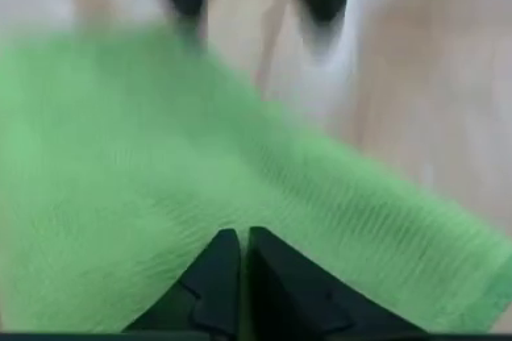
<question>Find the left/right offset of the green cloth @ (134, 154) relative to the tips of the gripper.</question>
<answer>From here, 3.3 centimeters left.</answer>
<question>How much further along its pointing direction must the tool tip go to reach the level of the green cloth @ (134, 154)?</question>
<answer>Looks like 4.9 centimeters.</answer>
